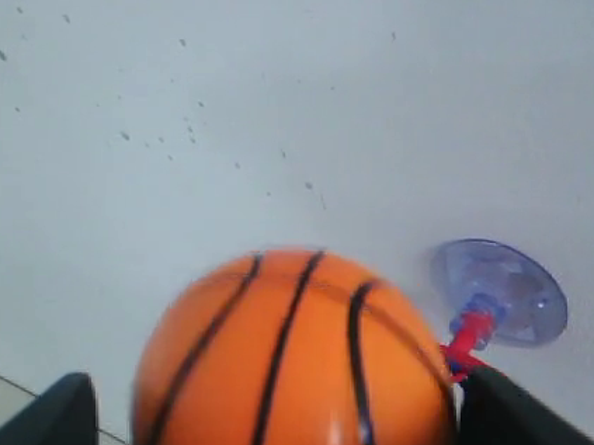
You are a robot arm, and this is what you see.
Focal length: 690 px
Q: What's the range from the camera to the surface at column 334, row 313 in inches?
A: 4.0 inches.
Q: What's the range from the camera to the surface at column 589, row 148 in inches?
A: 6.5 inches.
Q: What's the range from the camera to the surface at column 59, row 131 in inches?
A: 12.3 inches.
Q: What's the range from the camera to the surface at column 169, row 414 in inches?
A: 3.9 inches.
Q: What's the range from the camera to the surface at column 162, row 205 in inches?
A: 11.7 inches.
